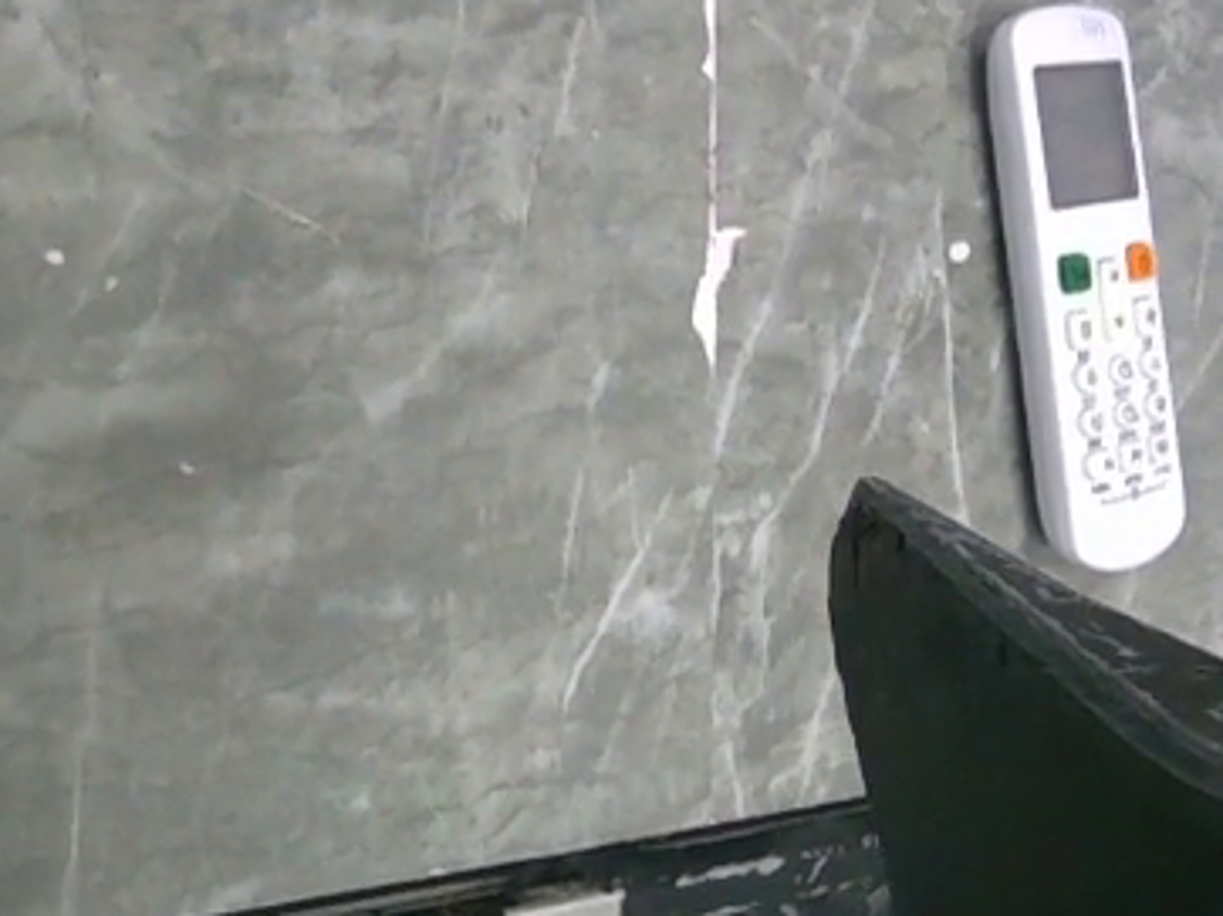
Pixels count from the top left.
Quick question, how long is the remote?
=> 14.4 cm
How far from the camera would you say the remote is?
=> 37.0 cm
